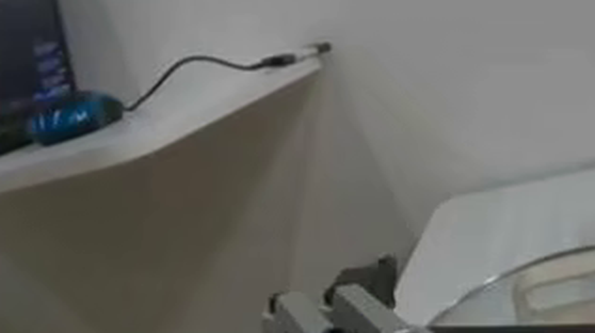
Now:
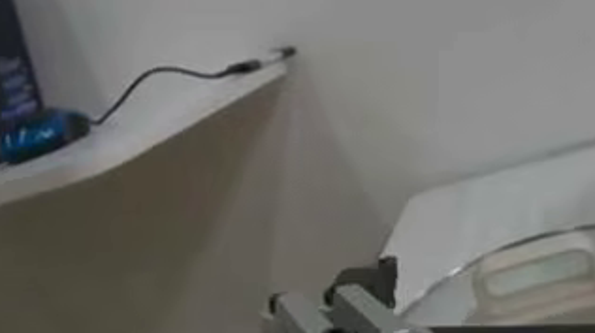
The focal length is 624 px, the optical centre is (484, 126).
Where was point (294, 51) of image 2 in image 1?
[330, 47]
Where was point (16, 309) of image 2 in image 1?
[36, 292]
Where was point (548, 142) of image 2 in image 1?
[583, 152]
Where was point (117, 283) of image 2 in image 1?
[138, 272]
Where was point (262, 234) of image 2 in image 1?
[285, 231]
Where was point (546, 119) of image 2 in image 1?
[582, 129]
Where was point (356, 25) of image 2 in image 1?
[393, 23]
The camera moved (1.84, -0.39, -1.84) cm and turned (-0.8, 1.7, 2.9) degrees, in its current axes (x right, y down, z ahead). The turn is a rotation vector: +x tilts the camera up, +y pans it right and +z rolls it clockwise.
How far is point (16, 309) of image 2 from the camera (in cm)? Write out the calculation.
Match in image 1: (36, 292)
Lens distortion: too large to triangulate
Depth by eye ~ 95.3 cm
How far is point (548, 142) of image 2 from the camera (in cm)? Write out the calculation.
Match in image 1: (583, 152)
Lens distortion: small
With the camera's turn undone = (583, 152) rotated by (0.8, -1.7, -2.9) degrees = (565, 139)
Parallax in x = 565 - 548 = 17 px
Pixels from centre = 565 - 484 = 81 px
Depth = (focal length * move right - pixels from centre * move ahead) / parallax = (624 * 1.84 - 81 * (-1.84)) / 17 = (1148.16 - (-149.04)) / 17 = 1297.2 / 17 = 76.3 cm
